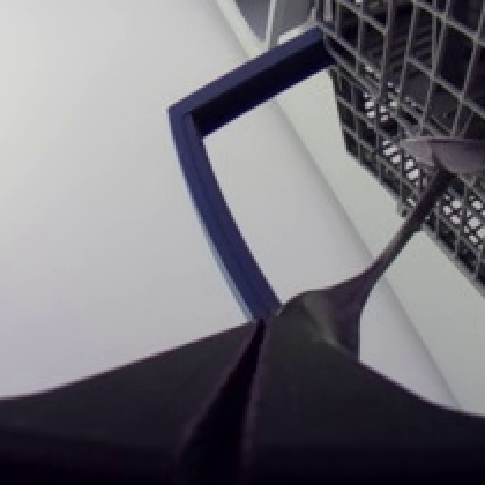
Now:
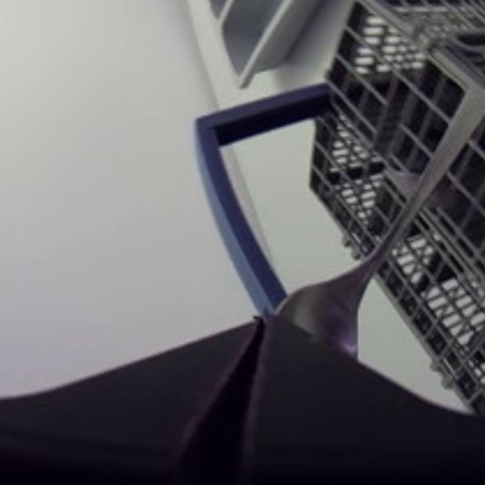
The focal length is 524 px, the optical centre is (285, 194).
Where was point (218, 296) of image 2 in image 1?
[303, 281]
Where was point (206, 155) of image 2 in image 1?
[181, 150]
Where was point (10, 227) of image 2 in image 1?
[73, 255]
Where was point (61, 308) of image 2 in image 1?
[141, 327]
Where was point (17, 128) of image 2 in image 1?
[60, 153]
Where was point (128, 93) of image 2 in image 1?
[166, 90]
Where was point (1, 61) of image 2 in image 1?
[30, 90]
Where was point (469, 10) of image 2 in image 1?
out of view
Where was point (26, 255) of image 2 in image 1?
[95, 280]
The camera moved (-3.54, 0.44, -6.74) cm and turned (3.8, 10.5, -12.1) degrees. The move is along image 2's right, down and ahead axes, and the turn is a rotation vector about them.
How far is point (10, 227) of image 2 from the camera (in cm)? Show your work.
In image 1: (73, 255)
Lens distortion: too large to triangulate
Depth: about 70.2 cm
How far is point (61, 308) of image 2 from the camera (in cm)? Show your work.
In image 1: (141, 327)
Lens distortion: too large to triangulate
Depth: about 69.3 cm
